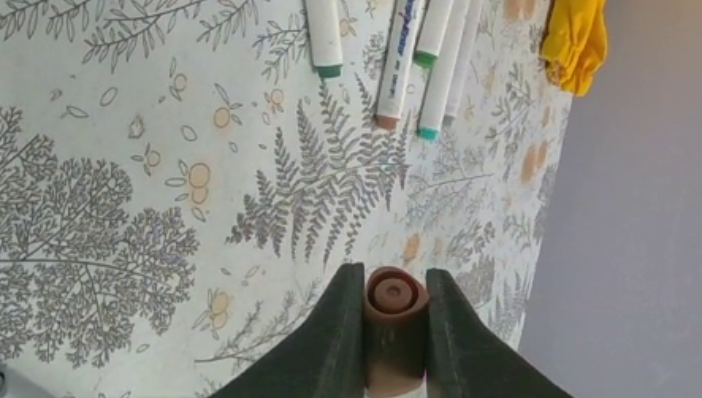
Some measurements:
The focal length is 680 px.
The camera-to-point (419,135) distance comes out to 417 mm.
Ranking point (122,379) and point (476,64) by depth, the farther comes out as point (476,64).
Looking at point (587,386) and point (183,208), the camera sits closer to point (183,208).
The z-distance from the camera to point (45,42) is 201 mm.
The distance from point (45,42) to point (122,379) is 124 mm.
